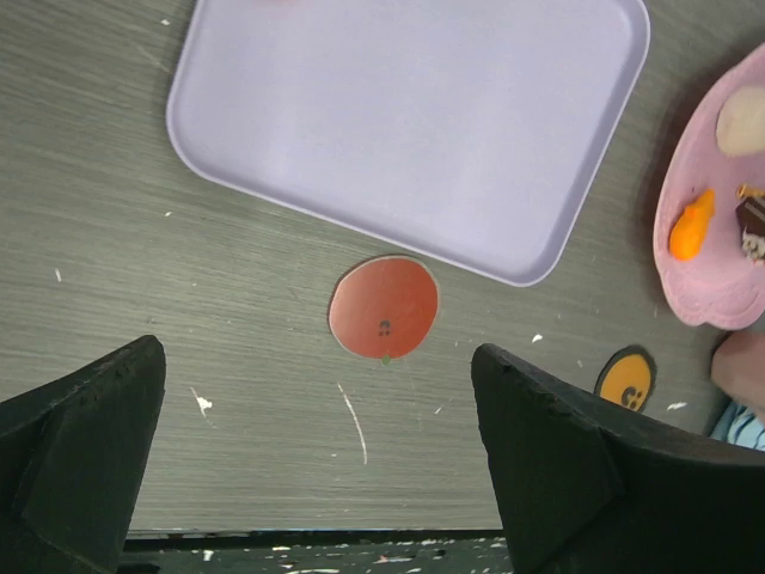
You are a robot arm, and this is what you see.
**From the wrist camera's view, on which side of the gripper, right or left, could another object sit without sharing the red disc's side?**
Left

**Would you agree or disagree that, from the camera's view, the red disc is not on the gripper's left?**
Agree

